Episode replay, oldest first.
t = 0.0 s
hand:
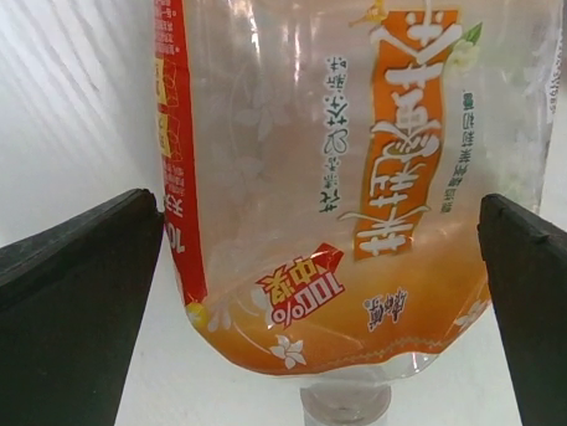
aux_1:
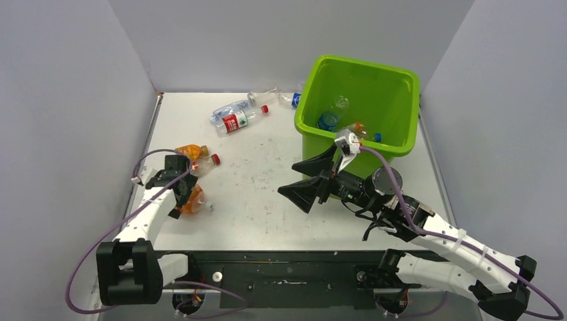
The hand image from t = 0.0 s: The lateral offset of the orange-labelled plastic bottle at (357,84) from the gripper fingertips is 1.0 cm to the right.
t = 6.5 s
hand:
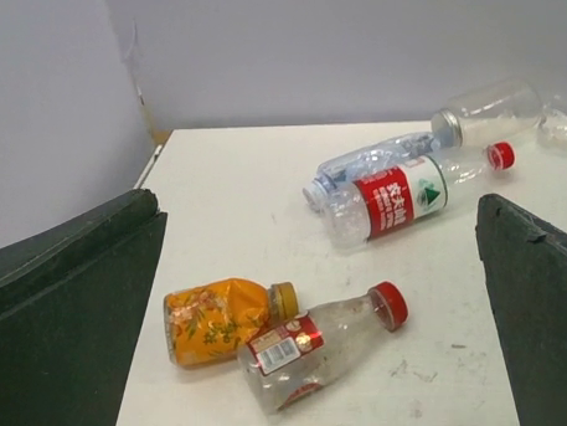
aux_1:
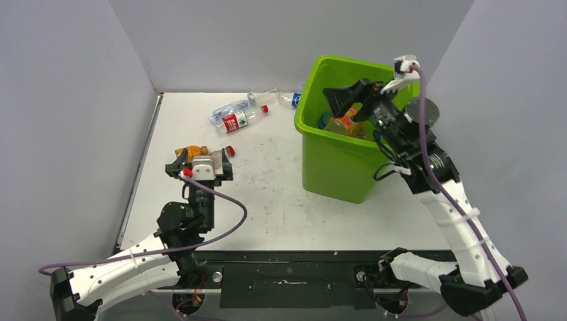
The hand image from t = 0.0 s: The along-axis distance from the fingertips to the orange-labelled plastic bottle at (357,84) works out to 0.8 cm.
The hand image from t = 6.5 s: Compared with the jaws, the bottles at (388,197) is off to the right.
